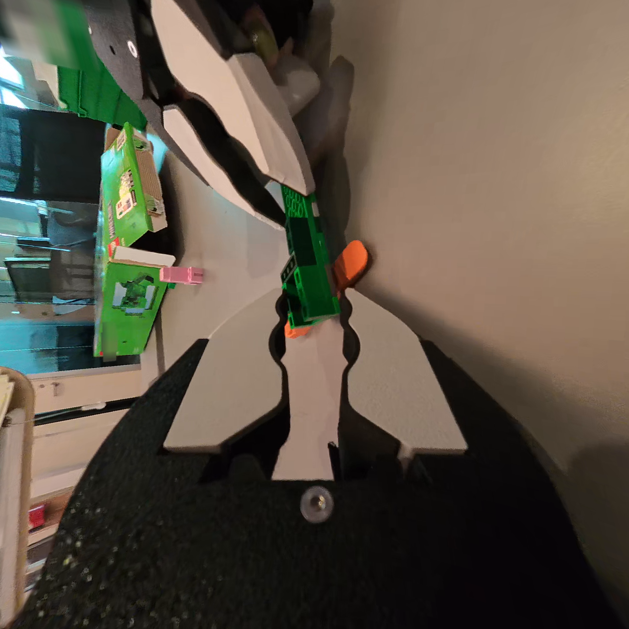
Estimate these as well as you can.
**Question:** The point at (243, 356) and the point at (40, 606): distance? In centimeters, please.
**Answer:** The segment joining the point at (243, 356) and the point at (40, 606) has a length of 5.8 cm.

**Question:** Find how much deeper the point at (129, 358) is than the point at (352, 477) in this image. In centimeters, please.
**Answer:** The difference in camera distance, the point at (129, 358) minus the point at (352, 477), is 349.2 cm.

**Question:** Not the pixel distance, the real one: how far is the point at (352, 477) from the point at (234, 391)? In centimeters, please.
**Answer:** The segment joining the point at (352, 477) and the point at (234, 391) has a length of 10.0 cm.

